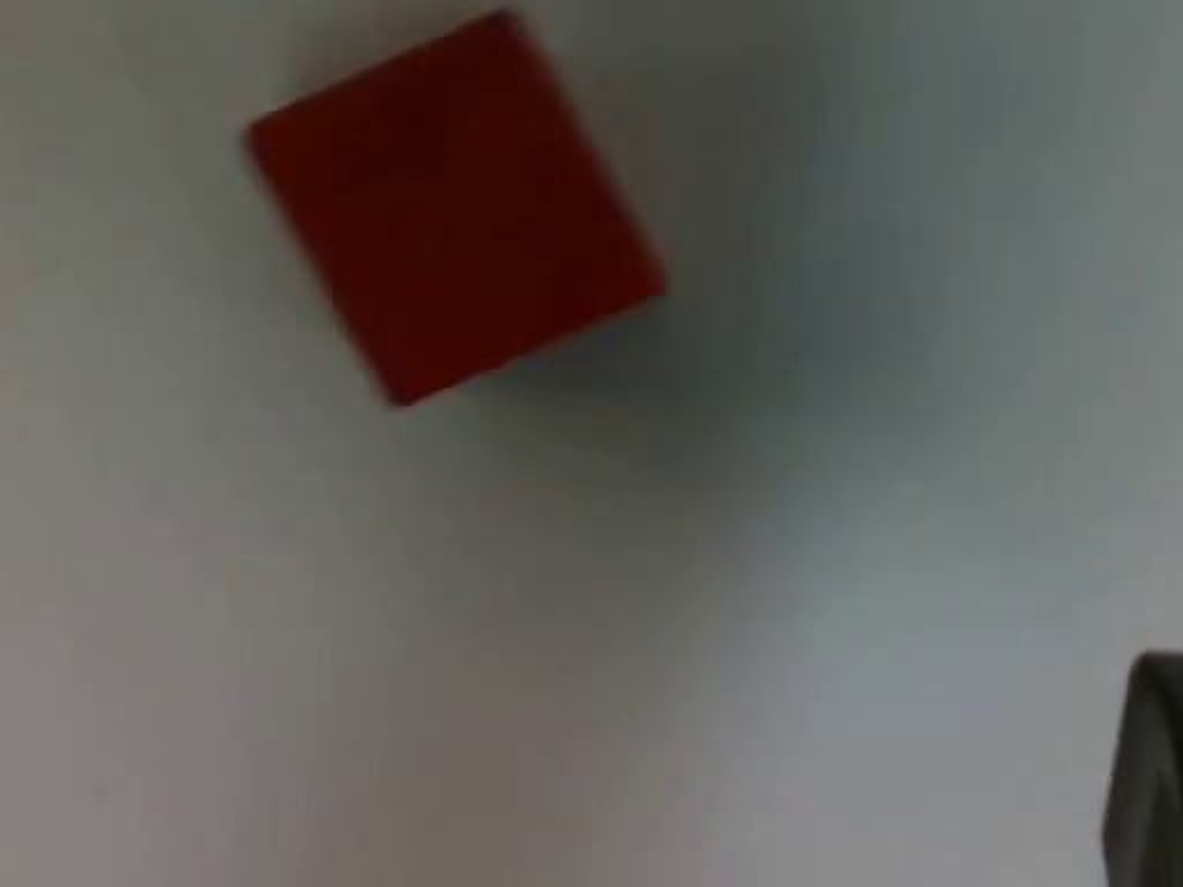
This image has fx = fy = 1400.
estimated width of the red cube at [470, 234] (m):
0.047
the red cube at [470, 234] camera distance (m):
0.223
